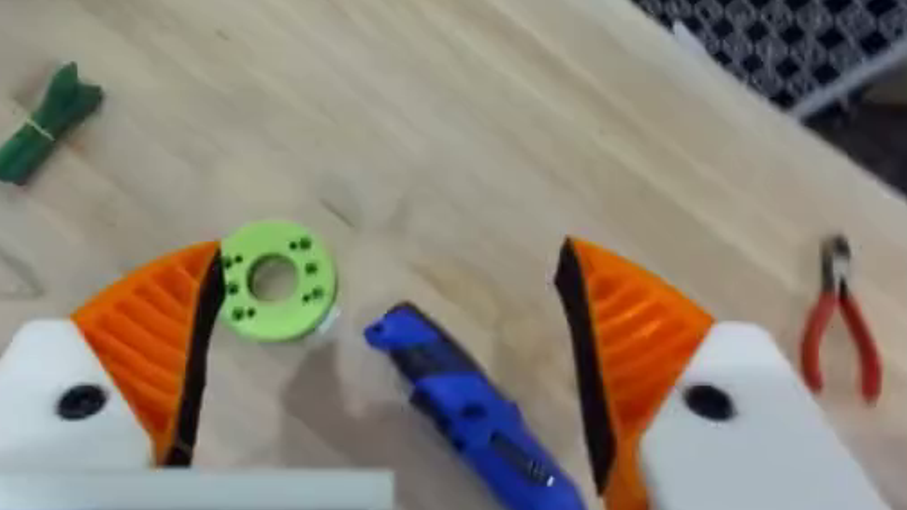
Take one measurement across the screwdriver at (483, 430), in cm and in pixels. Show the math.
Real span: about 5.2 cm
Endpoints: (459, 453), (515, 403)
Apparent span = sqrt((515 - 459)^2 + (453 - 403)^2) = 75 px
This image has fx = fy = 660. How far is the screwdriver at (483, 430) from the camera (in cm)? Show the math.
Depth = focal length * real span / apparent span = 660 * 5.2 / 75 = 45.8 cm
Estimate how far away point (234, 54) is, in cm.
53.3
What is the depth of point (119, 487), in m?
0.131
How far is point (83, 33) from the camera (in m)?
0.526
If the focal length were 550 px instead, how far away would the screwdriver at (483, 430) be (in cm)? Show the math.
Depth = focal length * real span / apparent span = 550 * 5.2 / 75 = 38.1 cm
